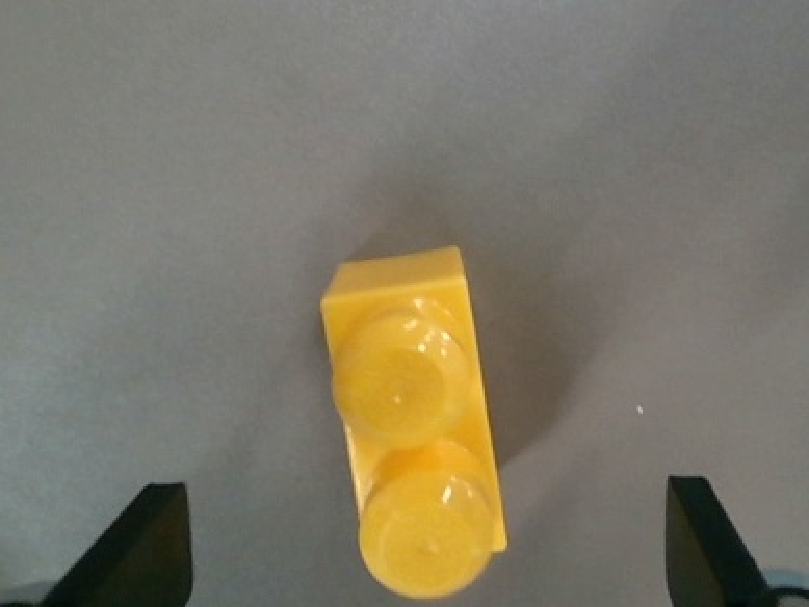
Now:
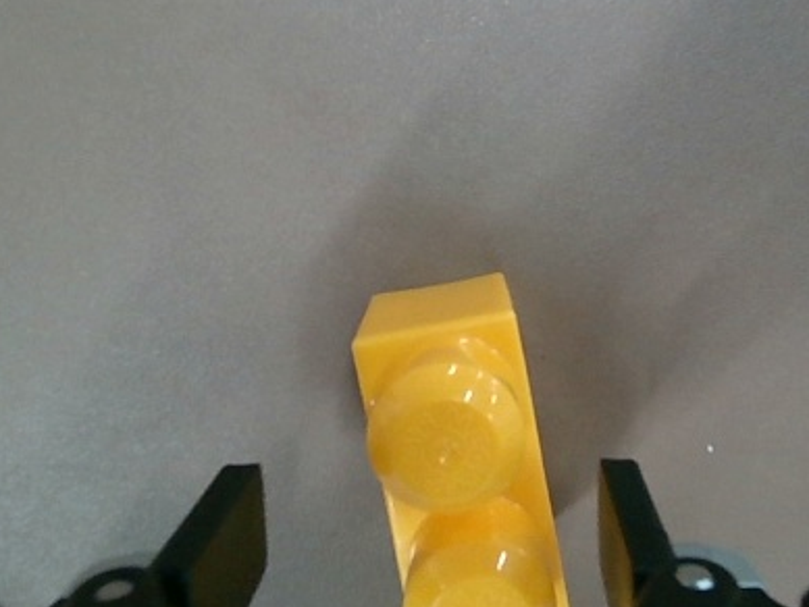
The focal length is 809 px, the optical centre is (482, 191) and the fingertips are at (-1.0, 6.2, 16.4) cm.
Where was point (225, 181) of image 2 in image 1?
[208, 156]
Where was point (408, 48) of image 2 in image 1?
[378, 41]
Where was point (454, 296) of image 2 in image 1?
[413, 264]
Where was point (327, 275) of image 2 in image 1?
[299, 244]
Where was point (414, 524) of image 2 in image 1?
[371, 459]
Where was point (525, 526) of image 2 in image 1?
[470, 467]
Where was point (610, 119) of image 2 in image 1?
[559, 111]
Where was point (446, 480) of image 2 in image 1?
[400, 418]
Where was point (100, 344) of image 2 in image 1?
[89, 301]
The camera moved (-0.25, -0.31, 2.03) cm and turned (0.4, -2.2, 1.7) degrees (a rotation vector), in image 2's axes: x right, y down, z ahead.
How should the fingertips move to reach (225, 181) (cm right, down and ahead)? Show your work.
Match in image 1: (208, 156)
Lens distortion: small
Corrected for the turn = (208, 156) rotated by (-0.4, 2.2, -1.7) degrees = (241, 170)
Shift in x = 241 − 225 = 16 px
Pixels from centre = 241 − 482 = -241 px
Depth = (focal length × move right − pixels from centre × move ahead) ÷ shift = (809 × (-0.25) − (-241) × 2.03) ÷ 16 = (-202.25 − (-489.23)) ÷ 16 = 286.98 ÷ 16 = 17.9 cm
Right of the camera = (x − centre x) × depth ÷ focal length = (225 − 482) × 17.9 ÷ 809 = -5.7 cm
Down from the camera = (y − centre y) × depth ÷ focal length = (181 − 191) × 17.9 ÷ 809 = -0.2 cm
From the fingertips = (right, down, depth) − fingertips = (-5.7, -0.2, 17.9) − (-1.0, 6.2, 16.4) = (-4.7, -6.4, 1.5) cm
Between the fingers? no
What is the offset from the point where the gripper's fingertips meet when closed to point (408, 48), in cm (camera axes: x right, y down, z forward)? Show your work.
Match in image 1: (378, 41)
Lens distortion: small
Corrected for the turn = (378, 41) rotated by (-0.4, 2.2, -1.7) degrees = (405, 50)
Shift in x = 405 − 408 = -3 px, too small to triangulate
Depth ≈ 18.0 cm
Right of the camera = (x − centre x) × depth ÷ focal length = (408 − 482) × 18.0 ÷ 809 = -1.6 cm
Down from the camera = (y − centre y) × depth ÷ focal length = (48 − 191) × 18.0 ÷ 809 = -3.2 cm
From the fingertips = (right, down, depth) − fingertips = (-1.6, -3.2, 18.0) − (-1.0, 6.2, 16.4) = (-0.6, -9.4, 1.6) cm
Between the fingers? no
